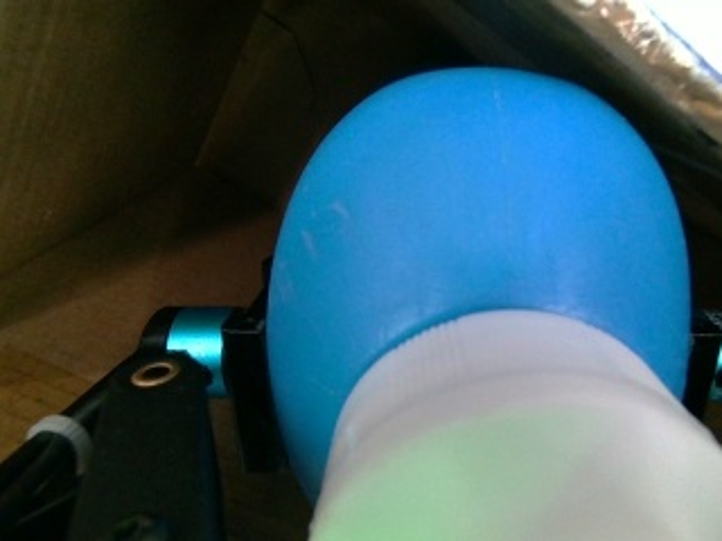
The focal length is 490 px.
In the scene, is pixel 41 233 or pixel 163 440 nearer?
pixel 163 440

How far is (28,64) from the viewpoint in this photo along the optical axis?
0.094 meters

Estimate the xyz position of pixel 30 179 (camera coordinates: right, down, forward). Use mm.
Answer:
(-71, -20, 113)

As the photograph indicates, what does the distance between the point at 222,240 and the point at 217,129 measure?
0.055 m

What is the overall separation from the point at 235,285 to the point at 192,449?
10.4 cm

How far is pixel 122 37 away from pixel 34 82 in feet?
0.090

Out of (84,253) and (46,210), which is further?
(84,253)

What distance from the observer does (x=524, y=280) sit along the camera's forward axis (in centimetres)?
7.5

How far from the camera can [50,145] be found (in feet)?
0.369

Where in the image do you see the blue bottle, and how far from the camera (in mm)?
(481, 226), 76 mm

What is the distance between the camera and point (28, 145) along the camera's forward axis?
0.106m

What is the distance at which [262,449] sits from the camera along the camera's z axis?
0.344 feet

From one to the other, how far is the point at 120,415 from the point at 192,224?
0.386 ft

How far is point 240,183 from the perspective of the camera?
222 mm

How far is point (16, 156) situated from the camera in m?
0.105

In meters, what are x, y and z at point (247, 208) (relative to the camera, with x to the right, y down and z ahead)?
(-0.048, -0.026, 0.214)

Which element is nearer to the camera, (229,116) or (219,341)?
(219,341)

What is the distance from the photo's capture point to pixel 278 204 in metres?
0.225
